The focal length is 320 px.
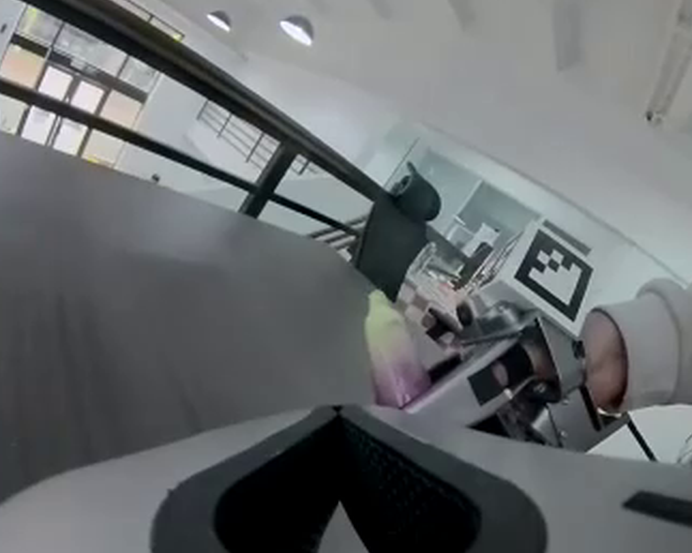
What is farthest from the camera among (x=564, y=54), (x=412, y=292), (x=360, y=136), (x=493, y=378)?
(x=360, y=136)

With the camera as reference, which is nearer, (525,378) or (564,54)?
(525,378)

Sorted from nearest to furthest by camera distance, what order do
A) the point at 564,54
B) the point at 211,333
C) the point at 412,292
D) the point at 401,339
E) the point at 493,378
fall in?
the point at 493,378 < the point at 401,339 < the point at 211,333 < the point at 412,292 < the point at 564,54

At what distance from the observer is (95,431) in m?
0.17

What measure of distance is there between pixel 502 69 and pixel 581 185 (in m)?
1.74

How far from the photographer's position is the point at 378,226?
1088 millimetres

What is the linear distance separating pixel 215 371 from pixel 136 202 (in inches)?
13.70

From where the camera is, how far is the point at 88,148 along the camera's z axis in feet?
19.02

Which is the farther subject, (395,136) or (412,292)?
(395,136)

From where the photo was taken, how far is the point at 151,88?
587.8 centimetres

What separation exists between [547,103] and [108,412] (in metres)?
4.16

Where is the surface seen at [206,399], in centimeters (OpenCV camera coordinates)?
(-12.1, 11.0, 26.4)

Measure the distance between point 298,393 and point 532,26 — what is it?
13.542ft

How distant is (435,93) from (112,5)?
4152mm

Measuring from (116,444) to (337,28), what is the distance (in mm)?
6390

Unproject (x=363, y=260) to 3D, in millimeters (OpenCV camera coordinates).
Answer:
(58, -54, 1080)

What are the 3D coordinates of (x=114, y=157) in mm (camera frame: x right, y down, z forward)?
(-5432, -2694, 6220)

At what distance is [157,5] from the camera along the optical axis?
4777 mm

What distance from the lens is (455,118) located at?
3.56 meters

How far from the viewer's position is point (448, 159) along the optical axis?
4.97m

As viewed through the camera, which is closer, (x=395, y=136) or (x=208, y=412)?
(x=208, y=412)

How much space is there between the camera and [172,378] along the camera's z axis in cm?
25.7

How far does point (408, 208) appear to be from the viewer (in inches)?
45.75
